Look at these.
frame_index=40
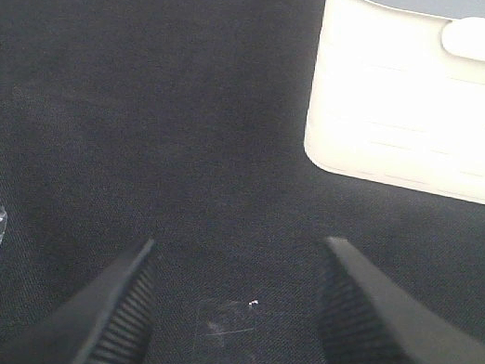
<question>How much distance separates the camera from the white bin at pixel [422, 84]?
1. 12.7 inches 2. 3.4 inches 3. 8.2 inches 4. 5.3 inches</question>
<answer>1</answer>
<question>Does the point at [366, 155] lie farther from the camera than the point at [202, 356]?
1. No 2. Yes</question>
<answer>2</answer>
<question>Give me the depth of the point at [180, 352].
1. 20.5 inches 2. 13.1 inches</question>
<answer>2</answer>
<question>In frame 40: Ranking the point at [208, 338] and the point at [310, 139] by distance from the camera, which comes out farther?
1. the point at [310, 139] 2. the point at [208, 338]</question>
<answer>1</answer>
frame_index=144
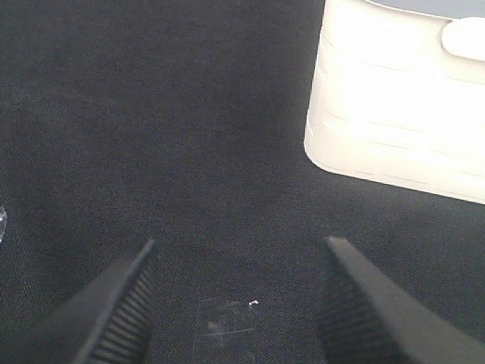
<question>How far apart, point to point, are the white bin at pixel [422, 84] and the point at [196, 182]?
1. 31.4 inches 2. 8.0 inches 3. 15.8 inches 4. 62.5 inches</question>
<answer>2</answer>
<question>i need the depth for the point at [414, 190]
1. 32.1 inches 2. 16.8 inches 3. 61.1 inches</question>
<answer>2</answer>
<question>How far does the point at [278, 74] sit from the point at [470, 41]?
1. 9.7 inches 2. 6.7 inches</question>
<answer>1</answer>
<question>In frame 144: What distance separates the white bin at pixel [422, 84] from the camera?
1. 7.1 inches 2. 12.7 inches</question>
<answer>2</answer>
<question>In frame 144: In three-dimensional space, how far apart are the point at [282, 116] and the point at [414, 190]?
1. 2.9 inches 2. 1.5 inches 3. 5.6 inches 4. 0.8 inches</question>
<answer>3</answer>
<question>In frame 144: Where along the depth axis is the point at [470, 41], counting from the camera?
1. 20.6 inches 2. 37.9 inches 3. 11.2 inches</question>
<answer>3</answer>
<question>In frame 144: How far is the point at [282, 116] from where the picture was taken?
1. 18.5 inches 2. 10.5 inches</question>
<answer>1</answer>
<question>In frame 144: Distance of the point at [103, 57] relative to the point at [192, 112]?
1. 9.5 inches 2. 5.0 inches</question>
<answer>2</answer>
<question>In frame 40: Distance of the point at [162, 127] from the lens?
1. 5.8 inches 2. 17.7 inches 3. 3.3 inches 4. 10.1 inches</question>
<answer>2</answer>
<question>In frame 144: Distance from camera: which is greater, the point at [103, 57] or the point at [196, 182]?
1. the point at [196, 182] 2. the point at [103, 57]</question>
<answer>2</answer>
